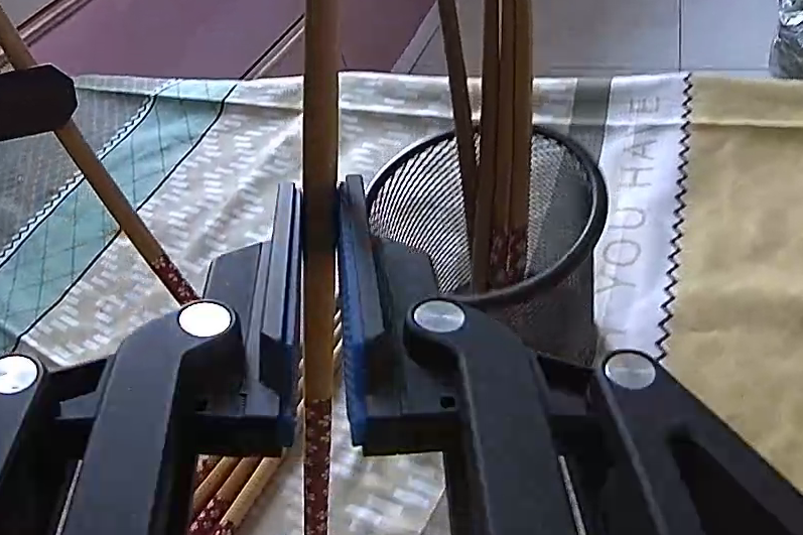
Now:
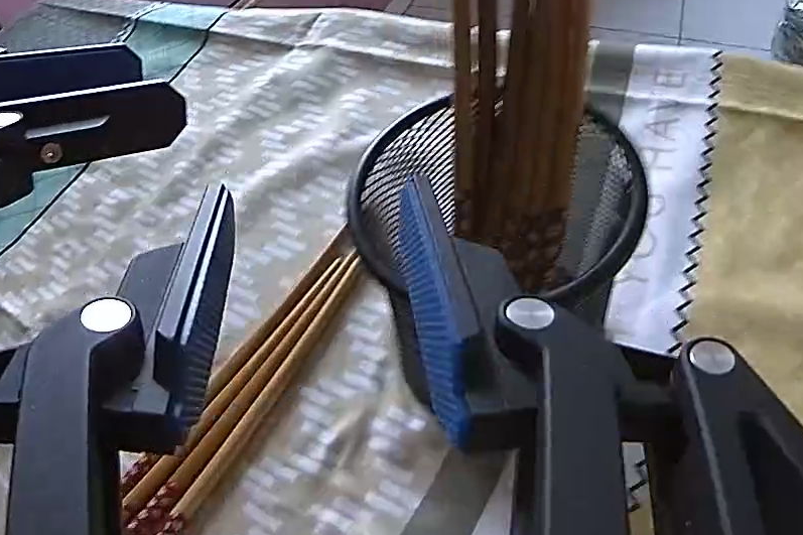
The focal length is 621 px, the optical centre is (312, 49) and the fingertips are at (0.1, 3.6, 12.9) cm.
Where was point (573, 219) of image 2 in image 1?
[549, 232]
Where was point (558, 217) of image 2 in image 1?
[524, 233]
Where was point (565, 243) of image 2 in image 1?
[533, 256]
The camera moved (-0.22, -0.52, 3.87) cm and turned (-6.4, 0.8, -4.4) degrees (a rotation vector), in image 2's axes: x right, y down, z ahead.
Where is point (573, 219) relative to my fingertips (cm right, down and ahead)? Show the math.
In image 1: (549, 232)
Lens distortion: large, but it mostly cancels out here
With the camera's turn undone = (549, 232) rotated by (6.4, -0.8, 4.4) degrees = (521, 175)
Disparity in x = 521 - 573 = -52 px
Pixels from centre = 521 - 312 = 209 px
Depth = (focal length * move right - pixels from centre * move ahead) / disparity = (621 * (-0.22) - 209 * 3.87) / (-52) = (-136.62 - 808.83) / (-52) = -945.45 / (-52) = 18.2 cm
Right of the camera ~ 8.4 cm
Down from the camera ~ 5.5 cm
Offset = (right, down, depth) - fingertips = (8.4, 5.5, 18.2) - (0.1, 3.6, 12.9) = (8.3, 1.9, 5.3) cm
Would the fingertips close on that exact spot? no
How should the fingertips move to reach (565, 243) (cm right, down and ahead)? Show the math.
In image 1: (533, 256)
Lens distortion: too large to triangulate
Depth by eye ~ 18.0 cm
Right of the camera ~ 8.1 cm
Down from the camera ~ 6.2 cm
Offset = (right, down, depth) - fingertips = (8.1, 6.2, 18.0) - (0.1, 3.6, 12.9) = (8.0, 2.6, 5.1) cm
Would the fingertips close on that exact spot? no
